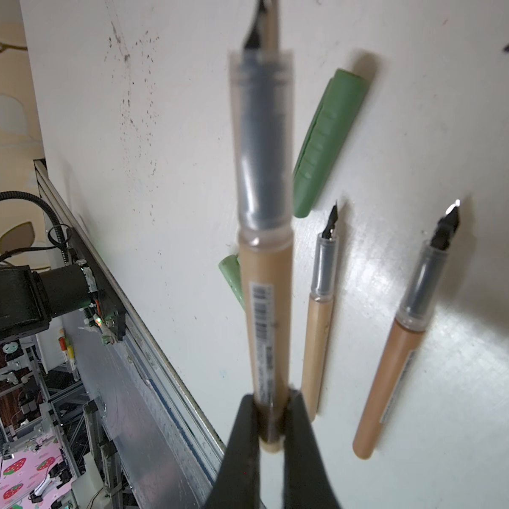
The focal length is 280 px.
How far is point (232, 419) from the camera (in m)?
0.248
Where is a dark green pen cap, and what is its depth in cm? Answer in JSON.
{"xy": [343, 96], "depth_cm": 10.4}
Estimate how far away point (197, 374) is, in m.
0.278
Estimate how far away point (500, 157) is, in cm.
8.7
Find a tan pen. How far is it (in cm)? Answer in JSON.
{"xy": [414, 313], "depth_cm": 10.8}
